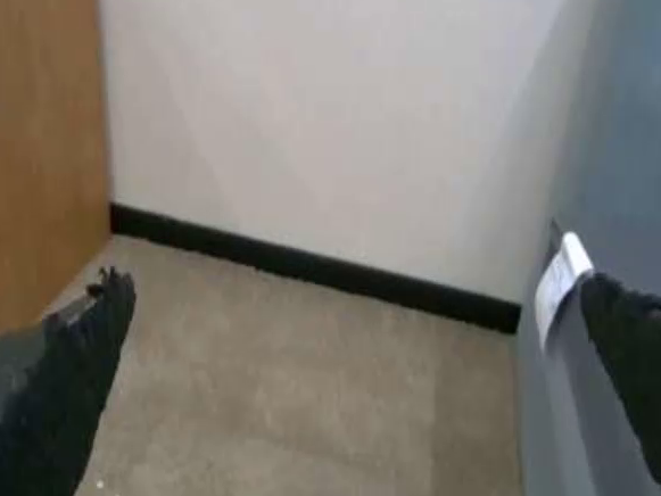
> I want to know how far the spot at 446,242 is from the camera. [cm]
Around 103.2 centimeters.
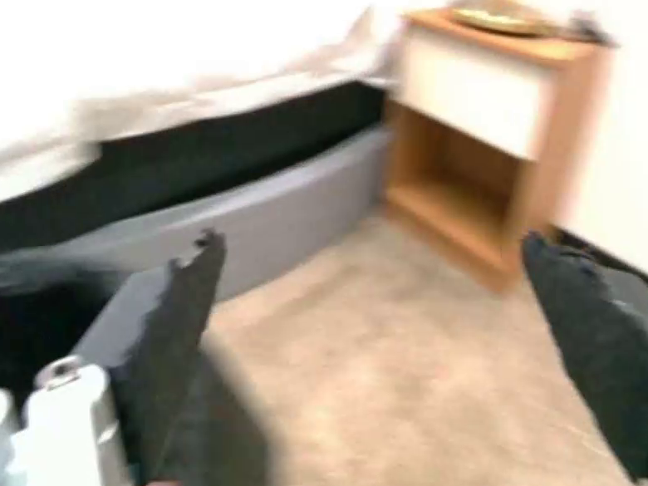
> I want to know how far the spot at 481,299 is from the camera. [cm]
Around 96.5 centimeters.
